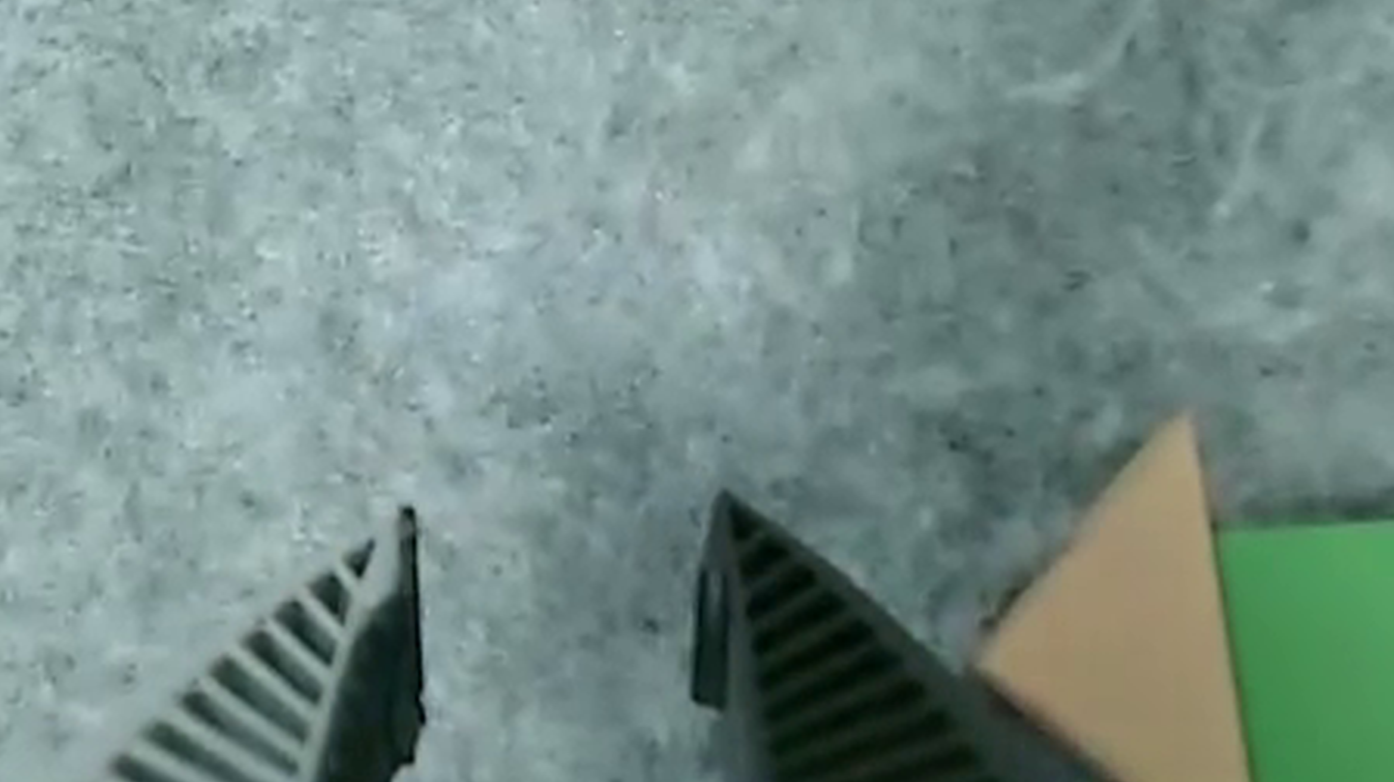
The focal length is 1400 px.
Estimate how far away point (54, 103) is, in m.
0.18
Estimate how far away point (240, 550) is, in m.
0.16
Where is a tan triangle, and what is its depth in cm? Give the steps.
Position in the image: (1113, 656)
Opposite edges: (1001, 689), (1228, 653)
Size in pixels = sqrt((1228 - 1001)^2 + (689 - 653)^2) = 230 px
Actual size ≈ 2.2 cm
Distance from the camera = focal length * actual size / size in pixels = 1400 * 2.2 / 230 = 13.4 cm
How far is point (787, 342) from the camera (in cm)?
16.1
